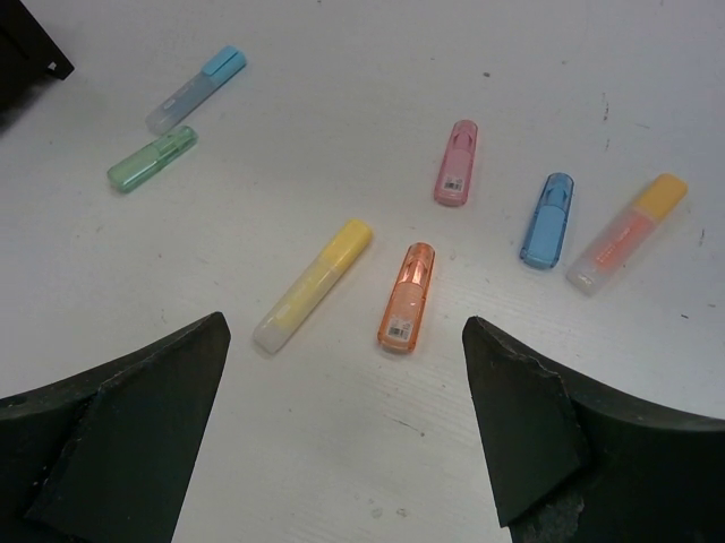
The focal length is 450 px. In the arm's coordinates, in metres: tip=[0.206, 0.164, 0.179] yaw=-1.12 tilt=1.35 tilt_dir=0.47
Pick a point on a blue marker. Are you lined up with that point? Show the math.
Blue marker: pixel (547, 229)
Spot straight below the gripper: (376, 412)
Gap right in the picture: about 0.130 m
Gap up in the picture: about 0.128 m
Picture right, in the arm's axes = (cos(yaw), sin(yaw)) = (cos(-1.12), sin(-1.12)) = (0.436, -0.900)
Picture up, in the arm's axes = (-sin(yaw), cos(yaw)) = (0.900, 0.436)
Move = gap right * picture right + gap up * picture up = 0.130 * (0.436, -0.900) + 0.128 * (0.900, 0.436) = (0.172, -0.061) m
New position = tip + move = (0.206, 0.164) + (0.172, -0.061) = (0.378, 0.103) m
Length of the move = sqrt(0.172^2 + (-0.061)^2) = 0.182 m
Lined up (within 0.02 m)? 0.182 >= 0.02, so no
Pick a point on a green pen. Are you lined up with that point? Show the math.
Green pen: pixel (137, 169)
Spot straight below the gripper: (376, 412)
Gap right in the picture: about -0.209 m
Gap up in the picture: about 0.204 m
Picture right, in the arm's axes = (cos(yaw), sin(yaw)) = (cos(-1.12), sin(-1.12)) = (0.436, -0.900)
Picture up, in the arm's axes = (-sin(yaw), cos(yaw)) = (0.900, 0.436)
Move = gap right * picture right + gap up * picture up = -0.209 * (0.436, -0.900) + 0.204 * (0.900, 0.436) = (0.092, 0.277) m
New position = tip + move = (0.206, 0.164) + (0.092, 0.277) = (0.298, 0.441) m
Length of the move = sqrt(0.092^2 + 0.277^2) = 0.292 m
Lined up (within 0.02 m)? 0.292 >= 0.02, so no
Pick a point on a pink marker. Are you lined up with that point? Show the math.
Pink marker: pixel (454, 178)
Spot straight below the gripper: (376, 412)
Gap right in the picture: about 0.065 m
Gap up in the picture: about 0.178 m
Picture right, in the arm's axes = (cos(yaw), sin(yaw)) = (cos(-1.12), sin(-1.12)) = (0.436, -0.900)
Picture up, in the arm's axes = (-sin(yaw), cos(yaw)) = (0.900, 0.436)
Move = gap right * picture right + gap up * picture up = 0.065 * (0.436, -0.900) + 0.178 * (0.900, 0.436) = (0.189, 0.019) m
New position = tip + move = (0.206, 0.164) + (0.189, 0.019) = (0.395, 0.183) m
Length of the move = sqrt(0.189^2 + 0.019^2) = 0.190 m
Lined up (within 0.02 m)? 0.190 >= 0.02, so no
